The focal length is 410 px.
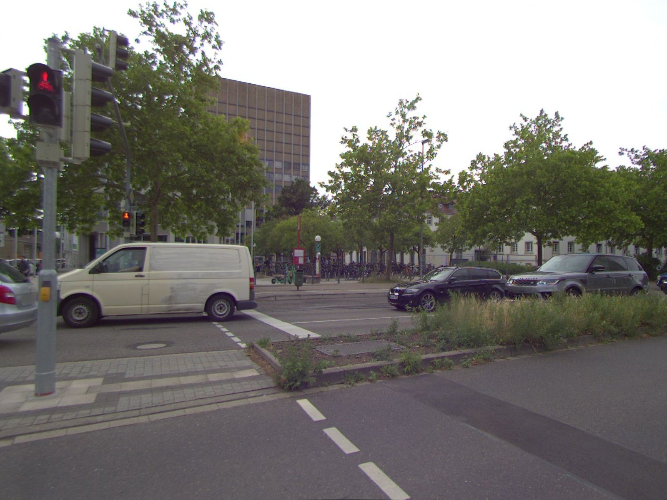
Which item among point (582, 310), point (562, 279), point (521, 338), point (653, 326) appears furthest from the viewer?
point (562, 279)

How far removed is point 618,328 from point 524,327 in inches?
110

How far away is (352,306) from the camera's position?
47.4ft

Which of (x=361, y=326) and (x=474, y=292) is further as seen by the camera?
(x=361, y=326)

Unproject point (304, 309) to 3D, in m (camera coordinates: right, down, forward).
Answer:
(-0.92, 1.85, 13.21)

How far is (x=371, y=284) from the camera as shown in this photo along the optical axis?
2121 cm

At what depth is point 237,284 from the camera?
34.6 ft

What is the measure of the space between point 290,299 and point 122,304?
7.13 m

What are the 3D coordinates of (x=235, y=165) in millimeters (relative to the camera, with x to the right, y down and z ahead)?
(-4787, -3984, 20391)

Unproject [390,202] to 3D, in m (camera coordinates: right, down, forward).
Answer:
(3.30, -2.64, 23.57)

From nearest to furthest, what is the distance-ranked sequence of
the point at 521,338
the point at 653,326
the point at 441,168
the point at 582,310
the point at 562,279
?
the point at 521,338
the point at 582,310
the point at 653,326
the point at 562,279
the point at 441,168

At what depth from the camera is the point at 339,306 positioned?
563 inches

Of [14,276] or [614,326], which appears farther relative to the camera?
[614,326]

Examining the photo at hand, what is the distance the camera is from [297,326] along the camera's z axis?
9243mm

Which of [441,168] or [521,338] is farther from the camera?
[441,168]

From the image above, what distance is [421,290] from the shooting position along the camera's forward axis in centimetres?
1286

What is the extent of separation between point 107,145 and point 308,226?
1774 centimetres

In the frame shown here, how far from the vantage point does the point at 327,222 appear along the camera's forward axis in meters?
37.0

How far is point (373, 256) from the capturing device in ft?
236

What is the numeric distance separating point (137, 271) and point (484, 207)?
2733 centimetres

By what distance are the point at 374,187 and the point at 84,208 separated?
1572cm

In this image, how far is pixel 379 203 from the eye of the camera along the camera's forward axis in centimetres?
2780

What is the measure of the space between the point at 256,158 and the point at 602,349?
1571 centimetres
